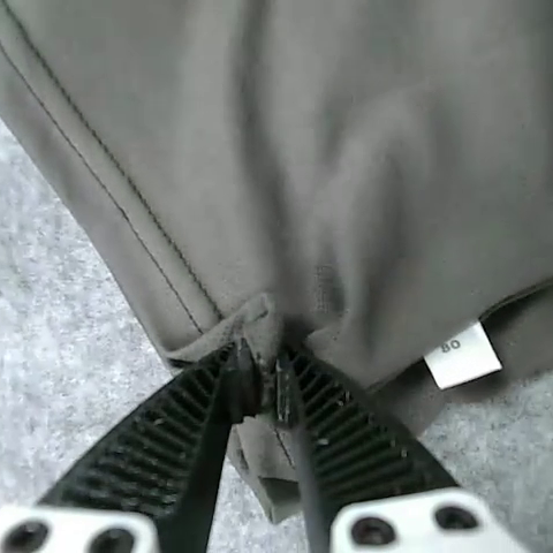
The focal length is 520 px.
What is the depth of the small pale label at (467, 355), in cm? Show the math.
True size ~ 1.6 cm
Endpoints: (432, 373), (490, 344)
Apparent size = sqrt((490 - 432)**2 + (373 - 344)**2) = 65 px
Depth = focal length * true size / apparent size = 520 * 1.6 / 65 = 12.8 cm
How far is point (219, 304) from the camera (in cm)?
13.9
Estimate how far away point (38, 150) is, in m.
0.142
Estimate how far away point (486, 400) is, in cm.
14.0
